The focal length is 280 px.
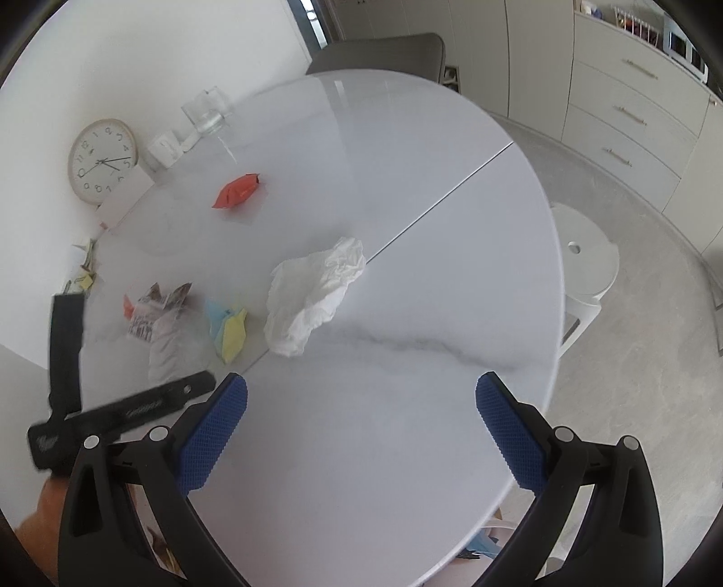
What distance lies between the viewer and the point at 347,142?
1.169 ft

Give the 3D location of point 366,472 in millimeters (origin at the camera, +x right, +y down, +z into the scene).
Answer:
(4, 127, 173)

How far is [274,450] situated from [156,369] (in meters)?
0.198

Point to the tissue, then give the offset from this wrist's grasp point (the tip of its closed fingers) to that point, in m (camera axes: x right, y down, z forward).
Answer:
(316, 294), offset (-0.037, -0.039, 0.101)

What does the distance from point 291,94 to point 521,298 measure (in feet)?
2.244

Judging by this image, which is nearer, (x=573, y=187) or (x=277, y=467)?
(x=277, y=467)

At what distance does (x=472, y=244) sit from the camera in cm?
23.4

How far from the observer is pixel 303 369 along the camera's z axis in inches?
8.76

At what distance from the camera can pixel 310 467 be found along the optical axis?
0.183m

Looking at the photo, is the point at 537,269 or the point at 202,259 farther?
the point at 202,259

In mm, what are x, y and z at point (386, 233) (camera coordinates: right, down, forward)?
(25, -62, 263)

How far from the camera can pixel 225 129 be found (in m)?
0.553

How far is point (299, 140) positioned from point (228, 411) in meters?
0.433

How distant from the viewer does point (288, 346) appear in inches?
9.21

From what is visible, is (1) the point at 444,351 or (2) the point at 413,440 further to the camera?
(1) the point at 444,351

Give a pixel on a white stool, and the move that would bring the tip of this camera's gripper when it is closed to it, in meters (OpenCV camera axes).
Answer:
(588, 267), offset (0.529, -0.107, 0.357)

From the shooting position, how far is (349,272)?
0.753 ft

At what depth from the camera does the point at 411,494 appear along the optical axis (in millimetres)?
157

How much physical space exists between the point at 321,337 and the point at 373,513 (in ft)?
0.490

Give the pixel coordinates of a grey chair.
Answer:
(380, 54)

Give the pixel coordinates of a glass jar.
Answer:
(208, 111)

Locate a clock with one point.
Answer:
(102, 160)
